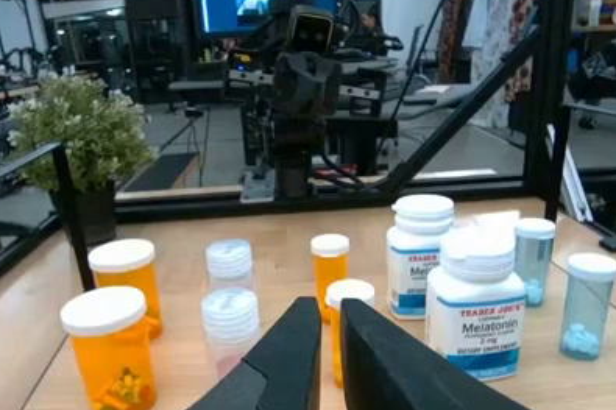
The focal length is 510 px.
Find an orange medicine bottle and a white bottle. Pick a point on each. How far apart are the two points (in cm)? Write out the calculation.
Orange medicine bottle: at (103, 317), depth ≈ 26.8 cm
White bottle: at (477, 289), depth ≈ 27.2 cm
Offset across the image ≈ 20.1 cm
Depth offset = 27.2 − 26.8 = 0.4 cm
Distance = √(offset across the image² + depth offset²) = √(20.1² + 0.4²) = 20.1 cm
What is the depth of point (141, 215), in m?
0.772
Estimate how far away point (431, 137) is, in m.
0.740
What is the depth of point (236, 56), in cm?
56.7
